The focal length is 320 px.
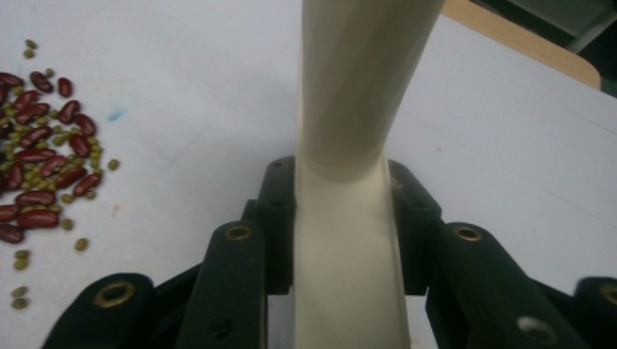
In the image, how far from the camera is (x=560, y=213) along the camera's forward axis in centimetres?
21.8

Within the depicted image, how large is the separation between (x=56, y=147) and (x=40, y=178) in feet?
0.06

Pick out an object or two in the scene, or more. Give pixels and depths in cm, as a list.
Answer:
- beans [40, 163]: 15.8 cm

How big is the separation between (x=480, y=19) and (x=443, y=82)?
157 mm

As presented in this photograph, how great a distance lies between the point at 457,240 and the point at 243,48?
210 mm

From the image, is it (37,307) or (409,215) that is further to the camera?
(37,307)

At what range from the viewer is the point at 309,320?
0.07 m

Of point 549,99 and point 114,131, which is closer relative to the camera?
point 114,131

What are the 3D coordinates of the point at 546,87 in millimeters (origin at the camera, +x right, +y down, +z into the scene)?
(218, -79, 287)

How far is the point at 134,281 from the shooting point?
0.202 feet

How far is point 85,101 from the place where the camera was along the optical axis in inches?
7.22

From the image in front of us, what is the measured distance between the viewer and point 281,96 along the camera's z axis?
0.22m

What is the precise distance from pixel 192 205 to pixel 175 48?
0.12m

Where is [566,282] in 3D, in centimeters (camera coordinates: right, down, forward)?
(15.7, 6.6, 19.1)

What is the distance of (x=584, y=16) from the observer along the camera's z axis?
126.1 centimetres

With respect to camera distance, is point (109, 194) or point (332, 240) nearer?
point (332, 240)

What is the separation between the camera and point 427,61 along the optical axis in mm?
271

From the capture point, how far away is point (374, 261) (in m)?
0.08
